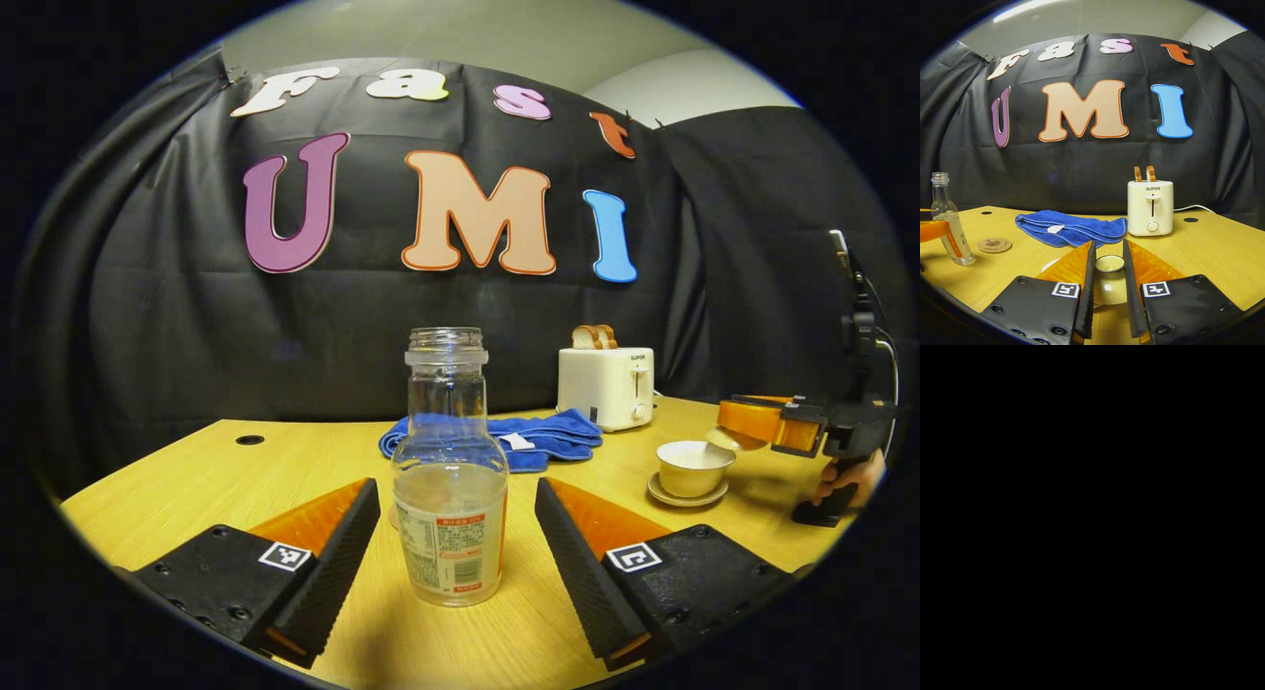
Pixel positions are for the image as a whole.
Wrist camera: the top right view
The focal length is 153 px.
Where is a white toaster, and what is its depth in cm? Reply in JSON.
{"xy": [1150, 207], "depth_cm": 39.8}
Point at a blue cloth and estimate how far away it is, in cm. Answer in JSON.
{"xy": [1072, 229], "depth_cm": 39.0}
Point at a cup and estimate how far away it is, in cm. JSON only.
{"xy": [1109, 280], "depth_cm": 8.8}
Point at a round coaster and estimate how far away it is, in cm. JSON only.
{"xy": [995, 245], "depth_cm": 24.7}
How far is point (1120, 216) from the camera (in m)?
0.63
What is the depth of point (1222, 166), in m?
0.58
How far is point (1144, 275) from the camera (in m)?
0.08
